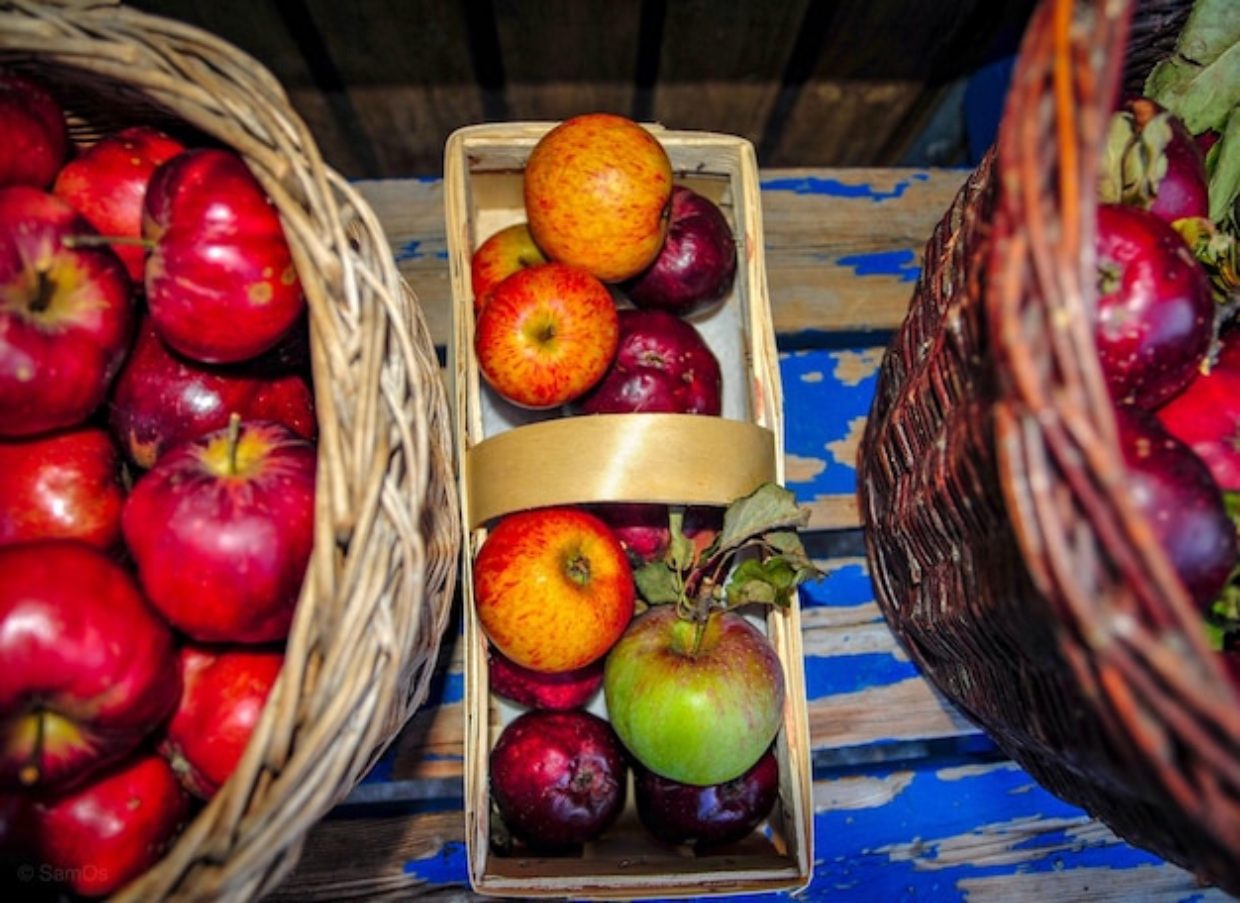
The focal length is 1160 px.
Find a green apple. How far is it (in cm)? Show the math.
Pixel: (694, 694)
Endpoints: (617, 644), (771, 741)
Size in the image = sqrt((771 - 617)**2 + (741 - 644)**2) = 182 px
True size ~ 7.4 cm
Depth = focal length * true size / size in the image = 1160 * 7.4 / 182 = 47.2 cm
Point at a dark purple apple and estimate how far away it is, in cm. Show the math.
Pixel: (197, 399)
Endpoints: (109, 399), (313, 395)
Size in the image = sqrt((313 - 109)**2 + (399 - 395)**2) = 204 px
True size ~ 7.5 cm
Depth = focal length * true size / size in the image = 1160 * 7.5 / 204 = 42.6 cm
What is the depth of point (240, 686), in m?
0.396
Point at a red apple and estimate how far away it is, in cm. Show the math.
Pixel: (226, 531)
Endpoints: (201, 640), (252, 422)
Size in the image = sqrt((252 - 201)**2 + (640 - 422)**2) = 224 px
True size ~ 7.4 cm
Depth = focal length * true size / size in the image = 1160 * 7.4 / 224 = 38.3 cm
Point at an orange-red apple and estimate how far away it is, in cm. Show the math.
Pixel: (599, 195)
Endpoints: (579, 115), (620, 280)
Size in the image = sqrt((620 - 579)**2 + (280 - 115)**2) = 170 px
True size ~ 7.3 cm
Depth = focal length * true size / size in the image = 1160 * 7.3 / 170 = 49.8 cm
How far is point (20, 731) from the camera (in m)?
0.367
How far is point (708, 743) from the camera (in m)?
0.456
